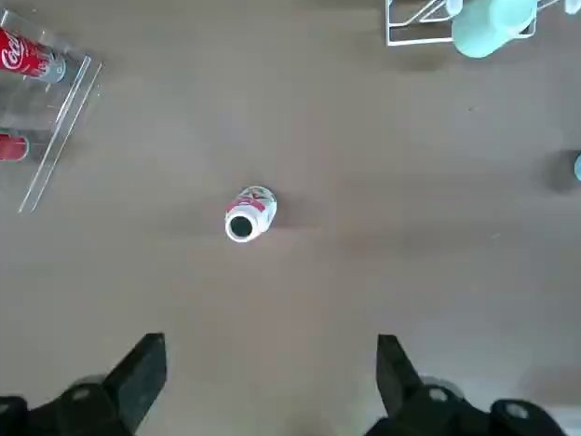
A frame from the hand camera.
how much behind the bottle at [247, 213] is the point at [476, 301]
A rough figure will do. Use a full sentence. With the bottle at [247, 213] set to zero depth, the point at [476, 301] sits at 9 in.
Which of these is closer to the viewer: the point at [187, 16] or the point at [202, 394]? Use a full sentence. Of the point at [187, 16] and the point at [202, 394], the lower depth value goes to the point at [187, 16].
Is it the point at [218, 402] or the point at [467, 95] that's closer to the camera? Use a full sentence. Of the point at [218, 402] and the point at [467, 95], the one in front from the camera's view is the point at [467, 95].
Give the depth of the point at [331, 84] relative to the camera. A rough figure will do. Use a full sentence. Looking through the camera, the point at [331, 84] is about 23 in away.
